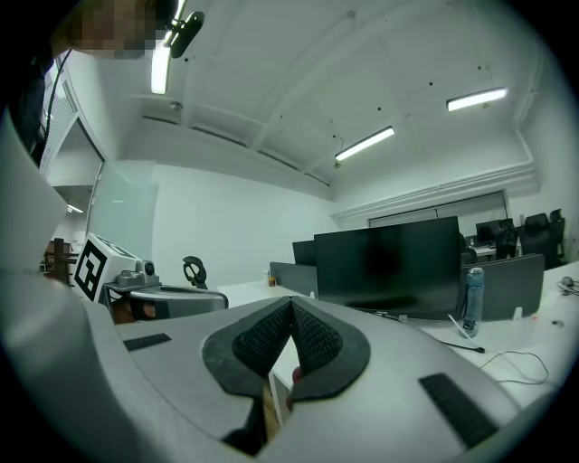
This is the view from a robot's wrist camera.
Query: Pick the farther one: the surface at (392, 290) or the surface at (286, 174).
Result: The surface at (286, 174).
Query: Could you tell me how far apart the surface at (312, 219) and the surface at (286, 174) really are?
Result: About 4.4 ft.
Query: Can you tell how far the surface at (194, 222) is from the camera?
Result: About 6.1 ft.
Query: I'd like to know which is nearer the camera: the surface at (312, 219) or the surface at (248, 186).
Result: The surface at (248, 186).
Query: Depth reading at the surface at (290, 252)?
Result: About 9.4 ft.
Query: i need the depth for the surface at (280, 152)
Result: About 10.7 ft.
